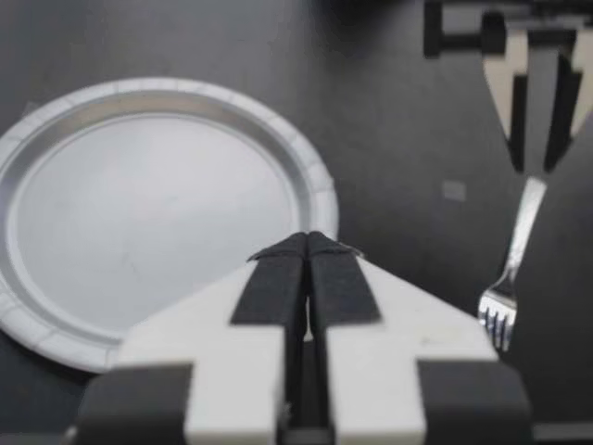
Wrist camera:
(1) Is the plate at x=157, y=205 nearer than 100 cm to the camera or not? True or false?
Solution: True.
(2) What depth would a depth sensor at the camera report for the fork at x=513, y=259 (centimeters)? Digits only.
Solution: 45.0
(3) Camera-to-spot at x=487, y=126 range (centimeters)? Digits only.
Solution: 52.9
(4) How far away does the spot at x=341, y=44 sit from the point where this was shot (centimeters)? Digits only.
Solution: 56.7
